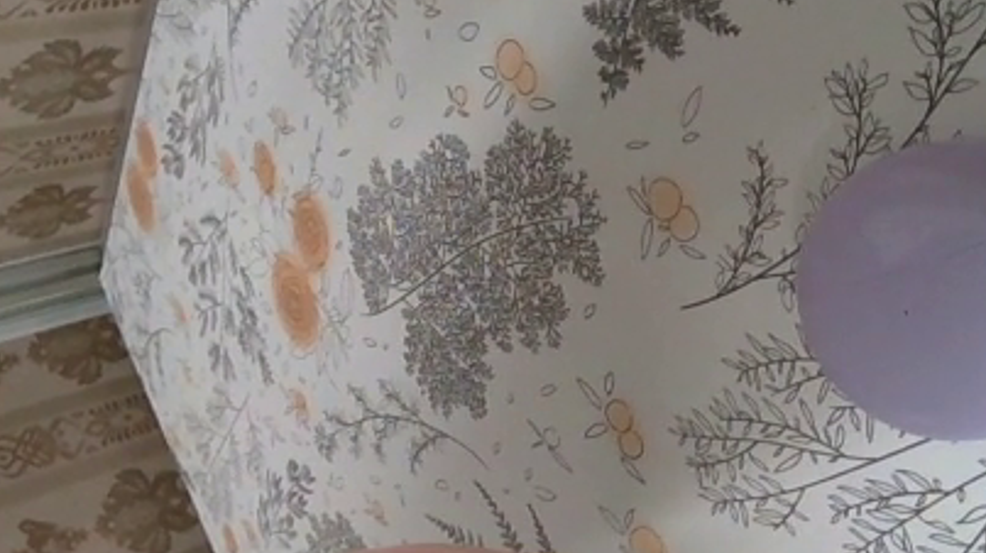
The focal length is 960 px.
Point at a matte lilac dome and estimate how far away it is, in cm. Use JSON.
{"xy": [960, 267], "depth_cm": 14.5}
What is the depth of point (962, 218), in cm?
14.3
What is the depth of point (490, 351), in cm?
29.4
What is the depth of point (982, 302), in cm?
14.4
